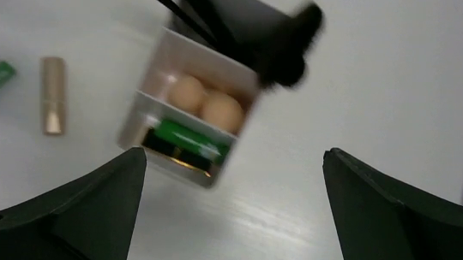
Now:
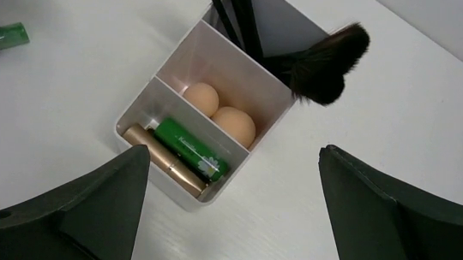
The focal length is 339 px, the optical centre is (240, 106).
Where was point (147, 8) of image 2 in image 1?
[116, 8]
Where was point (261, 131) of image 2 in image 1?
[247, 109]
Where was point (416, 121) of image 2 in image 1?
[397, 55]
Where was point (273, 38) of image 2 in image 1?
[239, 23]
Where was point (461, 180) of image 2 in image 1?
[446, 100]
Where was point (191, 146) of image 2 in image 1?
[188, 138]
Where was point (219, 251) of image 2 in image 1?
[236, 214]
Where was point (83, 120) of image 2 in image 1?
[90, 132]
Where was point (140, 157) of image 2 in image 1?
on the gripper
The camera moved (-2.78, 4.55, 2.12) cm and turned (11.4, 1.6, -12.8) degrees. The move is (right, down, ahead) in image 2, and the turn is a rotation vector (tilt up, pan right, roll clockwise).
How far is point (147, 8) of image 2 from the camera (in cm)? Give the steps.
In image 1: (116, 8)
Lens distortion: small
With the camera's turn undone = (116, 8) rotated by (-11.4, -1.6, 12.8) degrees = (128, 52)
Disparity in y = 52 - 8 = 44 px
Pixels from centre = 52 - 106 = -54 px
Depth = (focal length · move down - pixels from centre · move ahead) / disparity = (339 · 4.55 - (-54) · 2.12) / 44 = (1542.45 - (-114.48)) / 44 = 1656.93 / 44 = 37.7 cm
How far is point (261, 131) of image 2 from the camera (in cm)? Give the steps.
In image 1: (247, 109)
Lens distortion: small
With the camera's turn undone = (247, 109) rotated by (-11.4, -1.6, 12.8) degrees = (229, 177)
Disparity in y = 177 - 131 = 46 px
Pixels from centre = 177 - 106 = 71 px
Depth = (focal length · move down - pixels from centre · move ahead) / disparity = (339 · 4.55 - 71 · 2.12) / 46 = (1542.45 - 150.52) / 46 = 1391.93 / 46 = 30.3 cm
